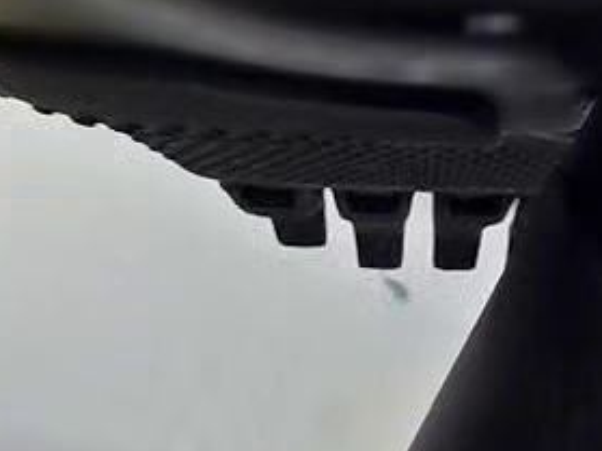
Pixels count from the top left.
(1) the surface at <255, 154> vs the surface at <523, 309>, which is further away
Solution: The surface at <255, 154> is farther.
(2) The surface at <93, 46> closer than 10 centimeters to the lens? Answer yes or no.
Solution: Yes.
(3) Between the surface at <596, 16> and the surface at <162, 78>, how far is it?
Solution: Somewhere around 3.7 centimeters.
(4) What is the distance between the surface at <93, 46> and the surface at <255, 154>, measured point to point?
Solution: Roughly 2.2 centimeters.
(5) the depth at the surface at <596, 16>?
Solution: Looks like 4.9 centimeters.
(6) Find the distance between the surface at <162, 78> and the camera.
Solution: That's 6.4 centimeters.
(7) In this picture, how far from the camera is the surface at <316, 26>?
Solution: 5.5 centimeters, roughly.
